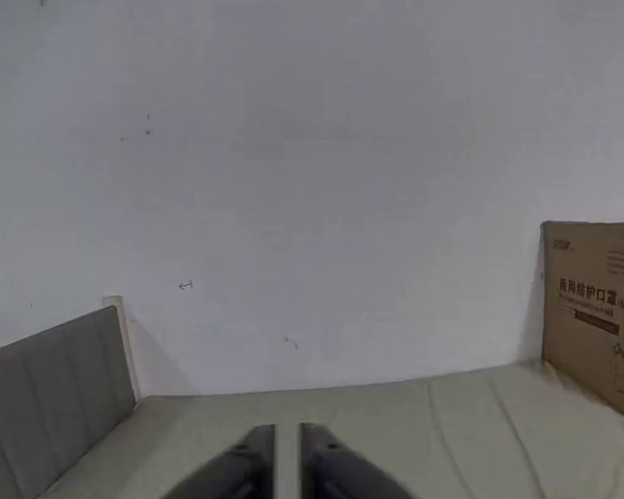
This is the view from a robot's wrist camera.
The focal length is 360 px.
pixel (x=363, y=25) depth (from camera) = 107.6cm
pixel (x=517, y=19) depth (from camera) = 104.8cm
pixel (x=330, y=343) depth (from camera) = 113.9cm
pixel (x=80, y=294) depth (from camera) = 113.1cm
